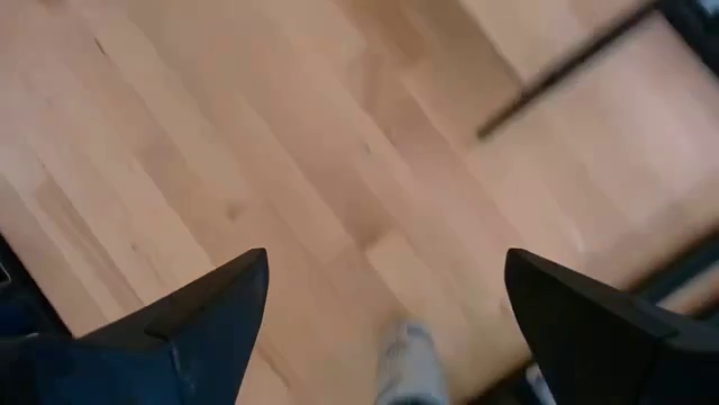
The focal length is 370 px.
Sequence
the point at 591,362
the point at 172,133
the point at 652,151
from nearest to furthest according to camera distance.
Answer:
the point at 591,362 < the point at 652,151 < the point at 172,133

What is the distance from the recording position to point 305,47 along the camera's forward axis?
0.394m

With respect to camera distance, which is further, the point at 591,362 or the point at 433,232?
the point at 433,232

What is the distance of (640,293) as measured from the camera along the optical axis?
0.355 metres

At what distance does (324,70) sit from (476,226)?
0.754 ft

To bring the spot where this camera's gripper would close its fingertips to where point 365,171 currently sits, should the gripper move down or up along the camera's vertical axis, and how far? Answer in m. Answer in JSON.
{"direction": "up", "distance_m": 0.052}

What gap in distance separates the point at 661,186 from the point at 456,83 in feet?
0.739

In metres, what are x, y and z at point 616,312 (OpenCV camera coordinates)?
(0.048, 0.020, 0.068)

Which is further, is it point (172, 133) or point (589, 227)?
point (172, 133)

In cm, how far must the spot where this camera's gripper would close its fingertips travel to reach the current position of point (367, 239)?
27.8

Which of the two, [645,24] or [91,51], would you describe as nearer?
[645,24]

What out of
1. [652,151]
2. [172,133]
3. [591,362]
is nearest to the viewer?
[591,362]

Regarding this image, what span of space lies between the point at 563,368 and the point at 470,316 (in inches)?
12.19

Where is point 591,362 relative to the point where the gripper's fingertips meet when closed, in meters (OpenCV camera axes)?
(0.037, 0.014, -0.034)

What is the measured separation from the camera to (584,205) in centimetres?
36.6

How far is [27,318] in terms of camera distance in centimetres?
41.8

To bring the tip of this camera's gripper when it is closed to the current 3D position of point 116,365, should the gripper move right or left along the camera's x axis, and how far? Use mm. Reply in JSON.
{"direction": "left", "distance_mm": 42}

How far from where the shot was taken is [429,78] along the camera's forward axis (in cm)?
38.1

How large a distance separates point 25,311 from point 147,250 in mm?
161

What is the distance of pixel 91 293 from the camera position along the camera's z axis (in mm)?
417

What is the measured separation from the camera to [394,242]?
1.259 ft

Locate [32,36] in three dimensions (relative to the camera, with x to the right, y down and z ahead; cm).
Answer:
(-38.2, -19.5, 42.6)

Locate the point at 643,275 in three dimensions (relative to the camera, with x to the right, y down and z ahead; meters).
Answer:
(0.281, 0.071, 0.360)

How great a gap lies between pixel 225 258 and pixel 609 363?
0.386 metres

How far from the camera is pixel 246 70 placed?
40.0 cm

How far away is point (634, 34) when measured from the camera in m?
0.362

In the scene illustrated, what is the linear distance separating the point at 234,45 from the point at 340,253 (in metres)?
0.256
